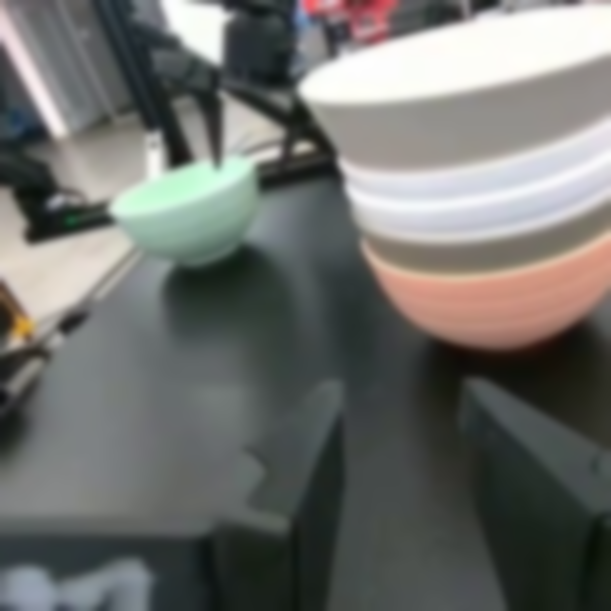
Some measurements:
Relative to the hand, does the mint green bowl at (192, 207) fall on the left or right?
left

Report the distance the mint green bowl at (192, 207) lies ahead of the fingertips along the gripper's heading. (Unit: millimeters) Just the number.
392

